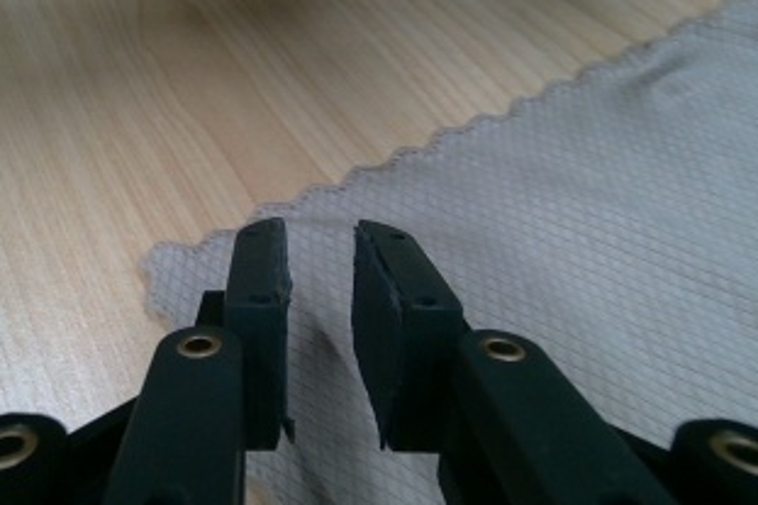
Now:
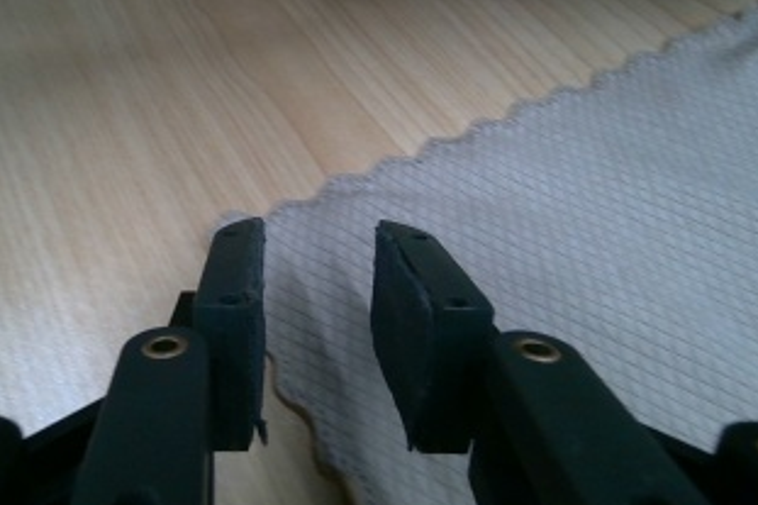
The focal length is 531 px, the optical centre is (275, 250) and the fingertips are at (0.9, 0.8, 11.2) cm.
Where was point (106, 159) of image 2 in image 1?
[51, 193]
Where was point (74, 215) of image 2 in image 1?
[20, 247]
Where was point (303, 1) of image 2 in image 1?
[244, 39]
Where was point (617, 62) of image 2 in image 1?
[535, 90]
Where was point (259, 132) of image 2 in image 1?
[196, 165]
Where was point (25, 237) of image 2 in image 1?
out of view
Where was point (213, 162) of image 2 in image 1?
[151, 193]
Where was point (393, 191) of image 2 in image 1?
[317, 218]
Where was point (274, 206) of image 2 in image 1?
[206, 235]
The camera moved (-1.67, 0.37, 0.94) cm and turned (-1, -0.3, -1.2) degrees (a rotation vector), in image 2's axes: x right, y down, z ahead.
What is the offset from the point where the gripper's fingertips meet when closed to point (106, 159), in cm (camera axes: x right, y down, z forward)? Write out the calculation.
Same point in image 1: (51, 193)
Lens distortion: small
With the camera's turn undone = (51, 193) rotated by (1, 0.3, 1.2) degrees = (55, 179)
Disparity in x = 55 − 106 = -51 px
Pixels from centre = 55 − 275 = -220 px
Depth = (focal length × move right − pixels from centre × move ahead) / disparity = (531 × (-1.67) − (-220) × 0.94) / (-51) = (-886.77 − (-206.8)) / (-51) = -679.97 / (-51) = 13.3 cm
Right of the camera = (x − centre x) × depth / focal length = (106 − 275) × 13.3 / 531 = -4.2 cm
Down from the camera = (y − centre y) × depth / focal length = (159 − 250) × 13.3 / 531 = -2.3 cm
From the fingertips = (right, down, depth) − fingertips = (-4.2, -2.3, 13.3) − (0.9, 0.8, 11.2) = (-5.1, -3.1, 2.1) cm
Would the fingertips close on that exact spot? no
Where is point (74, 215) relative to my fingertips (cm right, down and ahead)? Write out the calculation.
Same point in image 1: (20, 247)
Lens distortion: small
With the camera's turn undone = (20, 247) rotated by (1, 0.3, 1.2) degrees = (24, 232)
Disparity in x = 24 − 74 = -50 px
Pixels from centre = 24 − 275 = -251 px
Depth = (focal length × move right − pixels from centre × move ahead) / disparity = (531 × (-1.67) − (-251) × 0.94) / (-50) = (-886.77 − (-235.94)) / (-50) = -650.83 / (-50) = 13.0 cm
Right of the camera = (x − centre x) × depth / focal length = (74 − 275) × 13.0 / 531 = -4.9 cm
Down from the camera = (y − centre y) × depth / focal length = (215 − 250) × 13.0 / 531 = -0.9 cm
From the fingertips = (right, down, depth) − fingertips = (-4.9, -0.9, 13.0) − (0.9, 0.8, 11.2) = (-5.8, -1.7, 1.8) cm
Would the fingertips close on that exact spot? no
